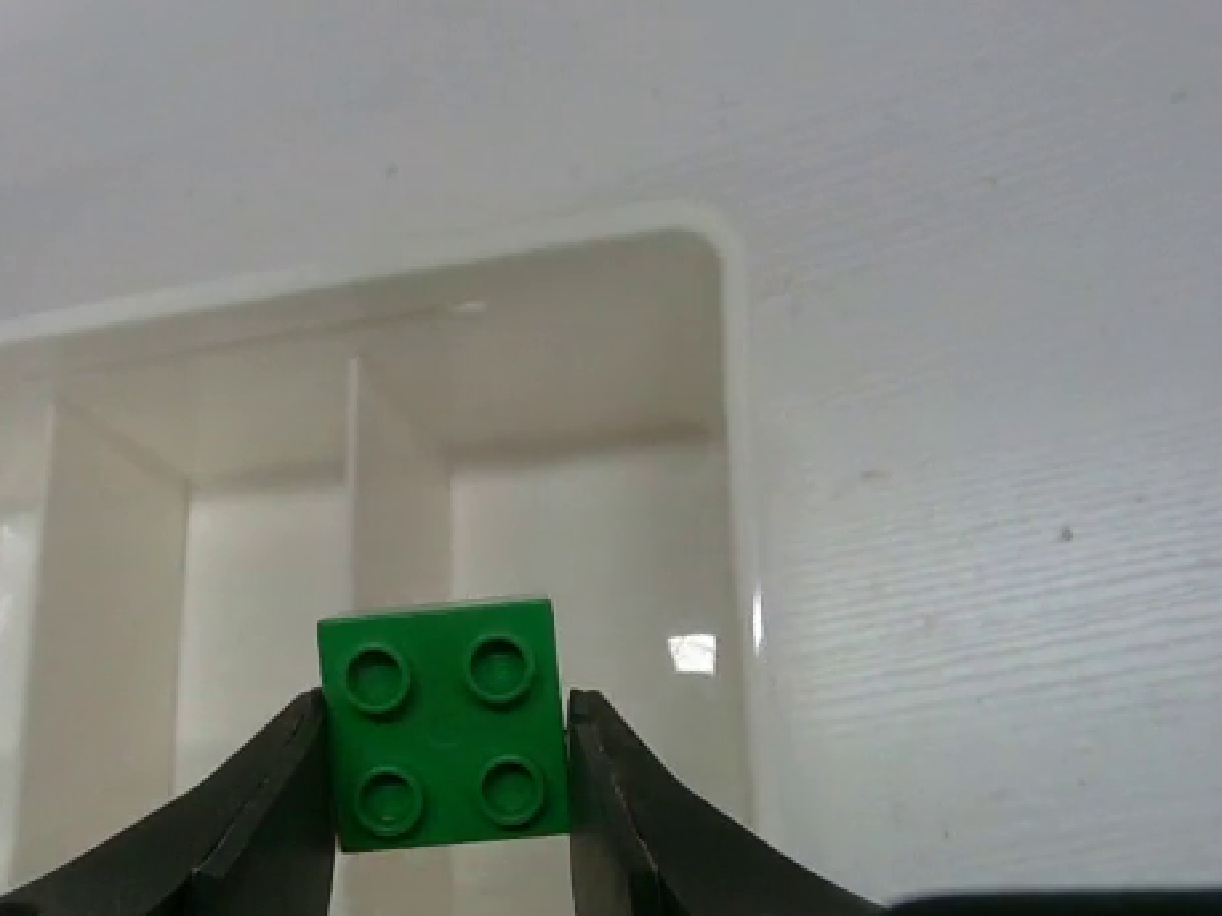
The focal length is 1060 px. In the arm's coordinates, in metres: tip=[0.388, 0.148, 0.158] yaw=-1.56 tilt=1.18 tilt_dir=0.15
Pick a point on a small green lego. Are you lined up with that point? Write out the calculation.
Small green lego: pixel (440, 706)
Spot straight below the gripper: (455, 715)
Offset right in the image ≈ 0.003 m
Offset up in the image ≈ -0.001 m
Image right, in the arm's axes = (cos(yaw), sin(yaw)) = (cos(-1.56), sin(-1.56)) = (0.011, -1.000)
Image up, in the arm's axes = (-sin(yaw), cos(yaw)) = (1.000, 0.011)
Move = offset right × image right + offset up × image up = 0.003 × (0.011, -1.000) + (-0.001) × (1.000, 0.011) = (-0.001, -0.003) m
New position = tip + move = (0.388, 0.148) + (-0.001, -0.003) = (0.387, 0.145) m
Distance to move = √((-0.001)² + (-0.003)²) = 0.003 m
Lined up (within 0.02 m)? 0.003 < 0.02, so yes
